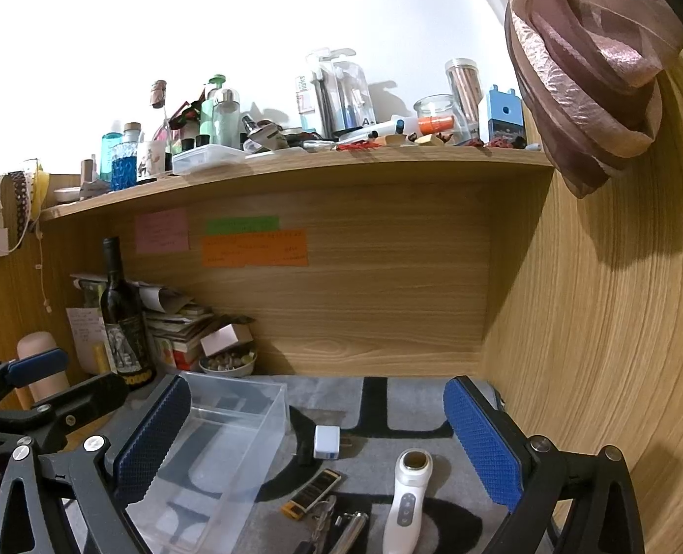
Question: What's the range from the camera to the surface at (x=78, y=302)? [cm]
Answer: 44.5 cm.

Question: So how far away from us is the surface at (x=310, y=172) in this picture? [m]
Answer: 0.305 m.

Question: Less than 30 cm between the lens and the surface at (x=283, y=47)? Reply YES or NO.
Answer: NO.

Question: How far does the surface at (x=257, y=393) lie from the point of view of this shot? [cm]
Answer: 36.9 cm.

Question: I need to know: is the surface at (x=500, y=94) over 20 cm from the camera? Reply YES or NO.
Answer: YES.

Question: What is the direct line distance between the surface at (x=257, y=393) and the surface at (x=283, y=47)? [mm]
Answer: 609 mm.

